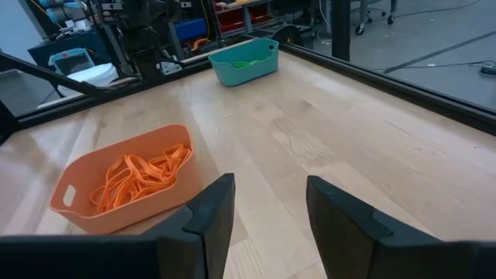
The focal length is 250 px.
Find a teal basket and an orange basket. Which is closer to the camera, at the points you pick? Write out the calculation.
Teal basket: pixel (243, 66), depth ≈ 54.8 cm
Orange basket: pixel (83, 177), depth ≈ 32.1 cm
Compare the depths: 32.1 < 54.8
Answer: orange basket
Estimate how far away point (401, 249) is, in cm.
5.1
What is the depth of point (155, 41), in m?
0.62
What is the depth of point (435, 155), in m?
0.28
